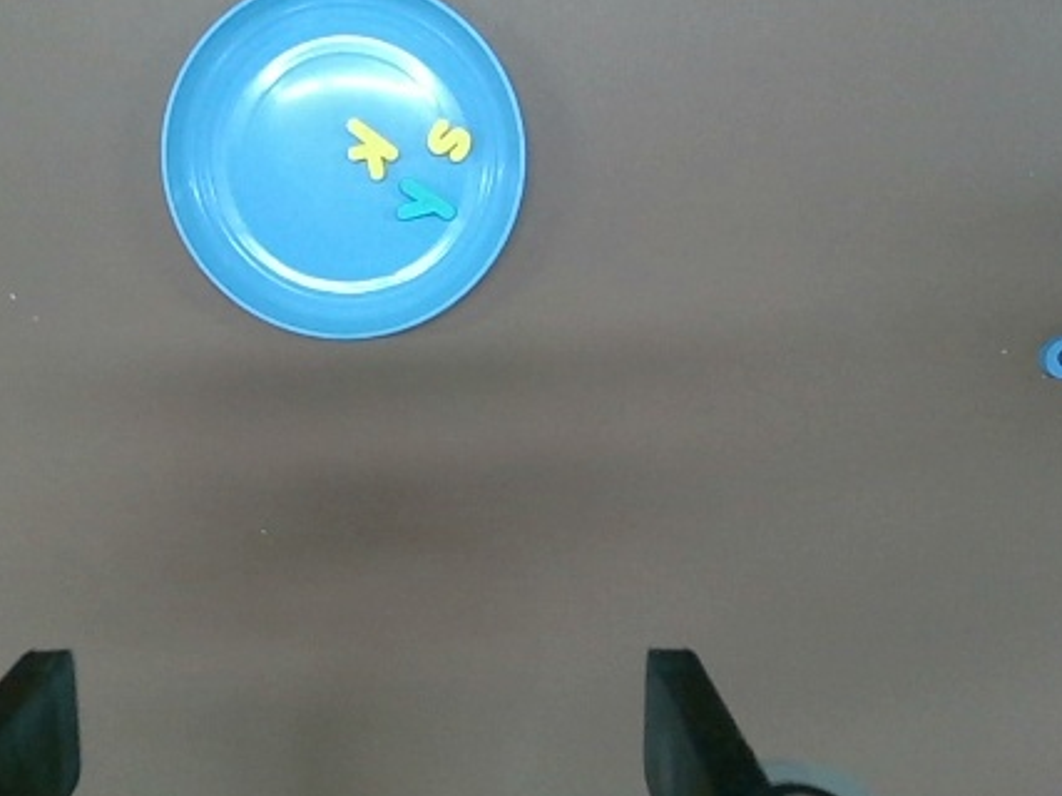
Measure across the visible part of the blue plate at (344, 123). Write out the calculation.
Actual span ~ 19.6 cm
Opposite edges: (162, 155), (523, 155)
Span in pixels = 523 - 162 = 361 px
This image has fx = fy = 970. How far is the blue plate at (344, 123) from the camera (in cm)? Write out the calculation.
Depth = focal length * actual span / span in pixels = 970 * 19.6 / 361 = 52.7 cm
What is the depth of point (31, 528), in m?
0.58
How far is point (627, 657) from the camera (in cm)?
60.1
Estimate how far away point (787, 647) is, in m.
0.60
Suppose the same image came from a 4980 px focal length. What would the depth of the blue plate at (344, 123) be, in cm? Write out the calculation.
Depth = focal length * actual span / span in pixels = 4980 * 19.6 / 361 = 270.4 cm
